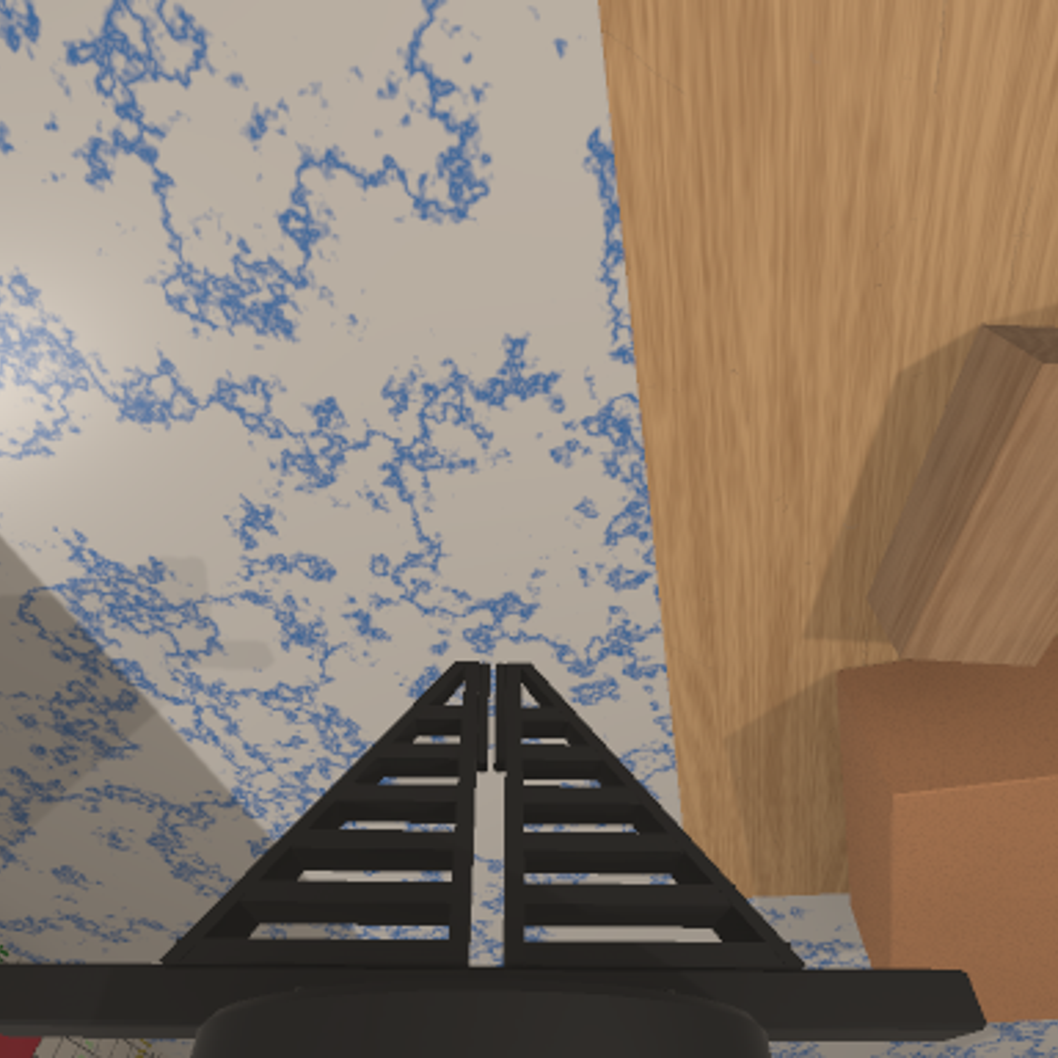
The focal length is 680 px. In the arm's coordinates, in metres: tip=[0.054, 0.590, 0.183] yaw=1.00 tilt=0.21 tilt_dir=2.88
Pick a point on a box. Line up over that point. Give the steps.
Box: at (1042, 822)
Spot straight below the gripper: (526, 366)
Error right in the picture ≈ 0.202 m
Error up in the picture ≈ -0.142 m
Picture right, in the arm's axes = (cos(yaw), sin(yaw)) = (cos(1.00), sin(1.00)) = (0.540, 0.841)
Picture up, in the arm's axes = (-sin(yaw), cos(yaw)) = (-0.841, 0.540)
Move = error right × picture right + error up × picture up = 0.202 × (0.540, 0.841) + (-0.142) × (-0.841, 0.540) = (0.229, 0.093) m
Target = tip + move = (0.054, 0.590) + (0.229, 0.093) = (0.283, 0.683) m
Length of the move = √(0.229² + 0.093²) = 0.247 m
Lined up before the move (within 0.02 m)? 0.247 ≥ 0.02, so no
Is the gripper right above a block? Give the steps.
Block: at (1031, 486)
Spot straight below the gripper: (526, 366)
Error right in the picture ≈ 0.157 m
Error up in the picture ≈ -0.017 m
Picture right, in the arm's axes = (cos(yaw), sin(yaw)) = (cos(1.00), sin(1.00)) = (0.540, 0.841)
Picture up, in the arm's axes = (-sin(yaw), cos(yaw)) = (-0.841, 0.540)
Move = error right × picture right + error up × picture up = 0.157 × (0.540, 0.841) + (-0.017) × (-0.841, 0.540) = (0.099, 0.123) m
Target = tip + move = (0.054, 0.590) + (0.099, 0.123) = (0.153, 0.713) m
Length of the move = √(0.099² + 0.123²) = 0.158 m
Lined up (within 0.02 m)? 0.158 ≥ 0.02, so no
